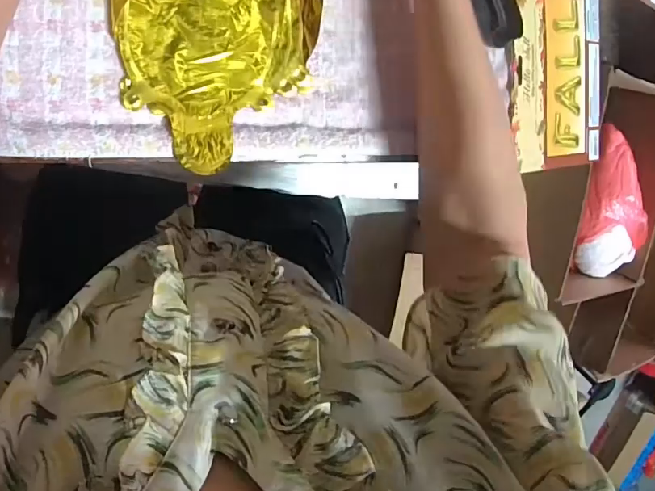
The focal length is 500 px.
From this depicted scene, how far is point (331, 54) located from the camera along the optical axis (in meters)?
0.36

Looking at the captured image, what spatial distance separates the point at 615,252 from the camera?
101.9 centimetres

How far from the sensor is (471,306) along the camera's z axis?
0.33 meters

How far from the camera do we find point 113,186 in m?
0.54

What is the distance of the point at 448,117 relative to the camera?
0.34m

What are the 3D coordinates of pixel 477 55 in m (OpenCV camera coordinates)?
(0.114, -0.126, 0.328)

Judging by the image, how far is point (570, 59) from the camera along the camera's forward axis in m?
0.47

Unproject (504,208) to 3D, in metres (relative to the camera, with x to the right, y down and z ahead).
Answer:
(0.133, -0.022, 0.352)

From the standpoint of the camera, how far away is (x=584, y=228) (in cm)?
103.5

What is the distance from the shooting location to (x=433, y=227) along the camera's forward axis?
0.38 m

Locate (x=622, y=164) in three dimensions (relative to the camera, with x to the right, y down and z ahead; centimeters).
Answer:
(68.4, -13.7, 97.5)

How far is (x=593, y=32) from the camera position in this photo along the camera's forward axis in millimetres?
476

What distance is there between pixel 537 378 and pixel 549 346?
0.102 ft
